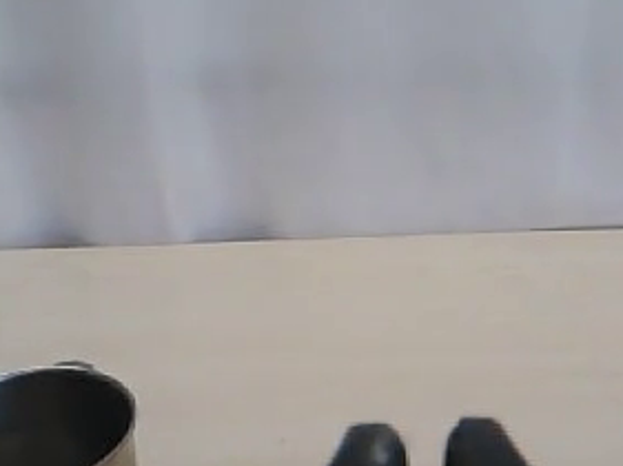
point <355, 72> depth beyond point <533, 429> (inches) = 7
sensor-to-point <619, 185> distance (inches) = 29
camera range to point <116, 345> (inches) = 25
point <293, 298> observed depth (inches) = 26
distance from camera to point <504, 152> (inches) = 28
